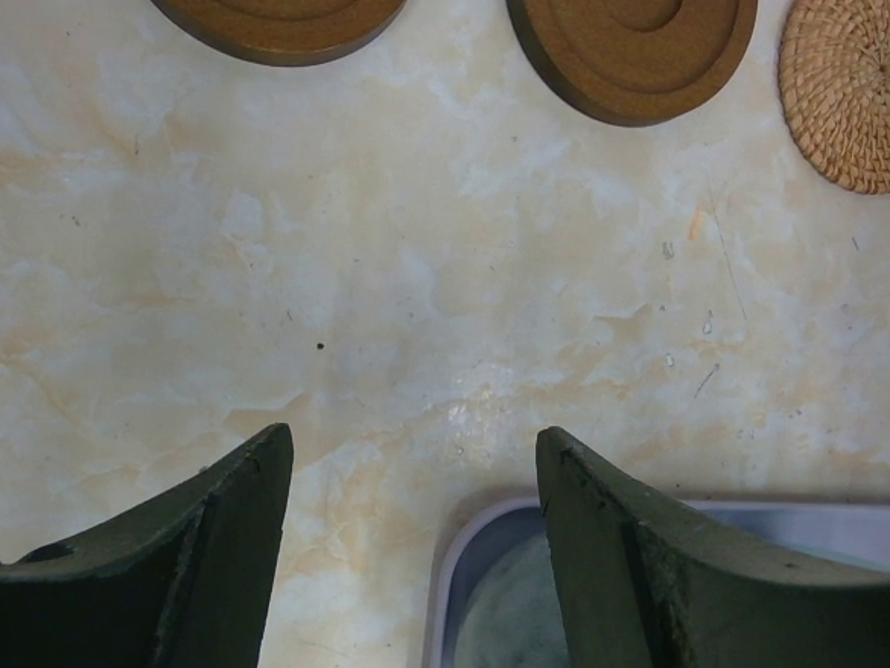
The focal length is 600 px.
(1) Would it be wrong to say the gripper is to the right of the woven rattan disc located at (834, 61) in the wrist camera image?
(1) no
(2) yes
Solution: 2
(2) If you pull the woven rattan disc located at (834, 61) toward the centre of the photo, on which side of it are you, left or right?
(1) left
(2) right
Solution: 1
